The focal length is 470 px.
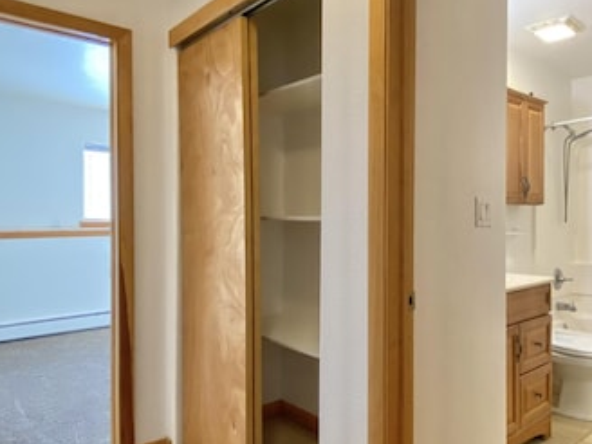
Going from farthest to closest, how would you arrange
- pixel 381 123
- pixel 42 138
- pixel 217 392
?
pixel 42 138
pixel 217 392
pixel 381 123

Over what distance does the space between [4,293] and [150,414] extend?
3476mm

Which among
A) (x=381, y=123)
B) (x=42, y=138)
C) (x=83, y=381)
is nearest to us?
(x=381, y=123)

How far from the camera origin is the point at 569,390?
2748 mm

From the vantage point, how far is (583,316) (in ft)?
12.4

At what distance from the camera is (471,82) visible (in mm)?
1700

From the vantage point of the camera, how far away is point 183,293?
245 centimetres

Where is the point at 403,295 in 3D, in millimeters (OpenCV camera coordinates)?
(313, 207, 1316)

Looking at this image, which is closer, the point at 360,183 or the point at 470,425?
the point at 360,183

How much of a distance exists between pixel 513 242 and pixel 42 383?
11.9 feet

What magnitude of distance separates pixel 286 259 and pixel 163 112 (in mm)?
1065

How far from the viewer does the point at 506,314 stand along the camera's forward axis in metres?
1.99

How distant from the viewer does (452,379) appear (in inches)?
63.7

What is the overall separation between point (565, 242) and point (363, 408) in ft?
10.7

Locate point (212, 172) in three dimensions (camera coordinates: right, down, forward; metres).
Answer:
(-0.36, -0.22, 2.19)

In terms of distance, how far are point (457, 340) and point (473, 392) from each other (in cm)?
25

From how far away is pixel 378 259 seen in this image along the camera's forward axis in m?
1.30

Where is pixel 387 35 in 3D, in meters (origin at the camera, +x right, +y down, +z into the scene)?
(0.26, -0.51, 1.27)

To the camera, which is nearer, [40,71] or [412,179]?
[412,179]

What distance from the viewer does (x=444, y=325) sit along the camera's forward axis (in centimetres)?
158

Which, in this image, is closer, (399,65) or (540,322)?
(399,65)

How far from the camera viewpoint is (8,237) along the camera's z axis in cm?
523

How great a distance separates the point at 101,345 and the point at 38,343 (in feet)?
2.20
